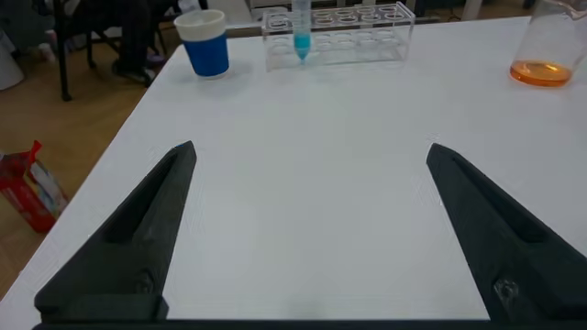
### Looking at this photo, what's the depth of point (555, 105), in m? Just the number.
0.378

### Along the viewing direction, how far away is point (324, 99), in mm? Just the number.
425

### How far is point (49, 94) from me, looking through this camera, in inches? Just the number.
82.7

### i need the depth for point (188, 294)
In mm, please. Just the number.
231

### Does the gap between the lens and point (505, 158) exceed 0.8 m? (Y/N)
N

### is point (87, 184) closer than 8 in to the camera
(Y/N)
N

